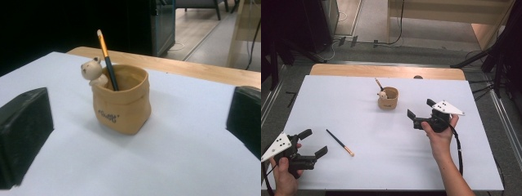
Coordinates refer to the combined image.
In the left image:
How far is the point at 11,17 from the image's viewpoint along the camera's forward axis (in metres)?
1.006

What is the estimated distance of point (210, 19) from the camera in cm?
297.3

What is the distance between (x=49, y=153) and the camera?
0.244m

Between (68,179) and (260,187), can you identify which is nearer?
(260,187)

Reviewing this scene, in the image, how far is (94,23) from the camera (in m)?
1.448

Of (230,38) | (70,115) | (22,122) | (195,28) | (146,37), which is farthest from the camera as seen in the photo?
(195,28)

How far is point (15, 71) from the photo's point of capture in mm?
481

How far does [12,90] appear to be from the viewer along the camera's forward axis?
0.396 metres

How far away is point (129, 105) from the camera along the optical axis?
0.718ft

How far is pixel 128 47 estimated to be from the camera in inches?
56.81

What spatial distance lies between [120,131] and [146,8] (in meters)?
1.352

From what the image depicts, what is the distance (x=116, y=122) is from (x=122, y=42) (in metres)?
1.292

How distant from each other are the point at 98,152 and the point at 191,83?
0.211 metres

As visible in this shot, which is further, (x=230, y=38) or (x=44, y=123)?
(x=230, y=38)

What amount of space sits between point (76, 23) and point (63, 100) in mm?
1245

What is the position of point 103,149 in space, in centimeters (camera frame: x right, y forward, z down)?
(-3.7, 23.9, 6.9)

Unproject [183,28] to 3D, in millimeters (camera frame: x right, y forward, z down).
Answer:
(816, 2757, -1070)
